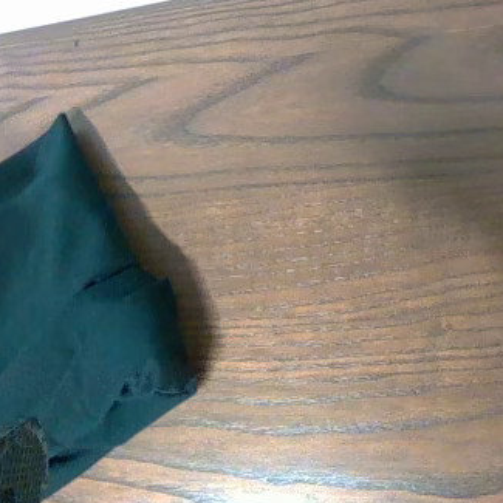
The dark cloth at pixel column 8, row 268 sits 304 mm from the gripper's fingertips.
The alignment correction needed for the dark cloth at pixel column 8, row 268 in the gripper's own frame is 189 mm to the left and 61 mm down.
